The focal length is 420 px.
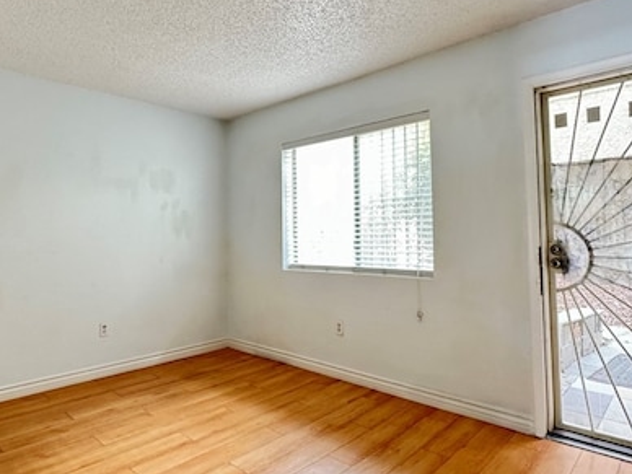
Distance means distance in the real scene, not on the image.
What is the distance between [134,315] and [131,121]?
1.71 m

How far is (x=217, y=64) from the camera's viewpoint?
2940 millimetres

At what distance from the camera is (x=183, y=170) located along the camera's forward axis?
4.02 metres

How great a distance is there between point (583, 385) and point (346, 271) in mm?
1659

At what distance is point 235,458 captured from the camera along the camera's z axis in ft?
7.27

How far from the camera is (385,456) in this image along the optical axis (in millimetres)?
2249

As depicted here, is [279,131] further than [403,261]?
Yes

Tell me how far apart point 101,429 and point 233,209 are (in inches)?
93.9

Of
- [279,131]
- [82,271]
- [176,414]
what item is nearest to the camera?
[176,414]

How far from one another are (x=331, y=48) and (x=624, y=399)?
2677 mm

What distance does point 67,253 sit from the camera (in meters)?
3.23

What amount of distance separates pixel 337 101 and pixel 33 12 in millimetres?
2178

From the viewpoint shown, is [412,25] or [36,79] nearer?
[412,25]

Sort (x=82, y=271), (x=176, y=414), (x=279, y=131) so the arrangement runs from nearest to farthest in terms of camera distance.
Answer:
(x=176, y=414) → (x=82, y=271) → (x=279, y=131)

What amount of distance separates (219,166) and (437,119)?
2347 millimetres

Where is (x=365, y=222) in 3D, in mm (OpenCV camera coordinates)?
(377, -127, 3383)

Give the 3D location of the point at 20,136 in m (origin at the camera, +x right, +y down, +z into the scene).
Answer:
(-2.21, -0.76, 2.97)

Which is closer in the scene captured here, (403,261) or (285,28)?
(285,28)

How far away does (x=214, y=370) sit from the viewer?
143 inches

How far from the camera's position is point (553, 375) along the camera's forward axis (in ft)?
8.40

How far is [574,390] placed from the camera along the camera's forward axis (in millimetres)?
2632

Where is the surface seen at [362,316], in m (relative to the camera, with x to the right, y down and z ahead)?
(0.34, 0.60, 3.32)

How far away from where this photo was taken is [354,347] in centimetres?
337
